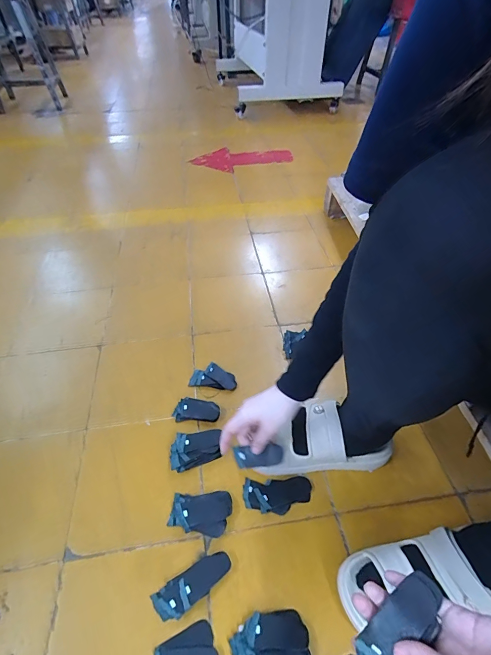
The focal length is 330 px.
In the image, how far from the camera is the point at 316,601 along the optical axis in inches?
17.28

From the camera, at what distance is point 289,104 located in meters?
1.67

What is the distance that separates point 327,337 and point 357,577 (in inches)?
12.04

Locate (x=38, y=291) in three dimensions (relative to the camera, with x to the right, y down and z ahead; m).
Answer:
(-0.514, -0.088, 0.829)

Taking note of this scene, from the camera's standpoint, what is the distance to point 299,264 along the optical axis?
36.38 inches

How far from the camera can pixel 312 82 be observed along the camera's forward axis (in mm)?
1647

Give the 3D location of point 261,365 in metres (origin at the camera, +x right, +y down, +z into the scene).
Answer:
(0.033, 0.079, 0.695)

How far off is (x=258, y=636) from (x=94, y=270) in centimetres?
83.5

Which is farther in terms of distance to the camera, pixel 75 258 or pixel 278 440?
pixel 75 258

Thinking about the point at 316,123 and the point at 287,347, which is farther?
the point at 316,123

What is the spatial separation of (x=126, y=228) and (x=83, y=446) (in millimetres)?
688

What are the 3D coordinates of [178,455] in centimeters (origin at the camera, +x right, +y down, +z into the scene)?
(-11.0, 21.0, 54.7)

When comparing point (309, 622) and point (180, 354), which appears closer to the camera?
point (309, 622)

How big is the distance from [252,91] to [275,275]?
124.4 centimetres

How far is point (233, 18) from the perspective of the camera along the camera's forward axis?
1998mm

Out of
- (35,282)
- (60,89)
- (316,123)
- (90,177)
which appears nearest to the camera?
(35,282)

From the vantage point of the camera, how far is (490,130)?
0.18 m

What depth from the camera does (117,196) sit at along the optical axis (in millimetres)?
1281

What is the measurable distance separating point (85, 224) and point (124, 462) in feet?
2.57

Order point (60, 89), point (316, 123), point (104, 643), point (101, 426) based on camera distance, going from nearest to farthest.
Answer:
1. point (104, 643)
2. point (101, 426)
3. point (316, 123)
4. point (60, 89)

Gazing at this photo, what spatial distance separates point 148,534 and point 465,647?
392 millimetres

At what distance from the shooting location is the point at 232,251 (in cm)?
94.4

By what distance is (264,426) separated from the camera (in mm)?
463
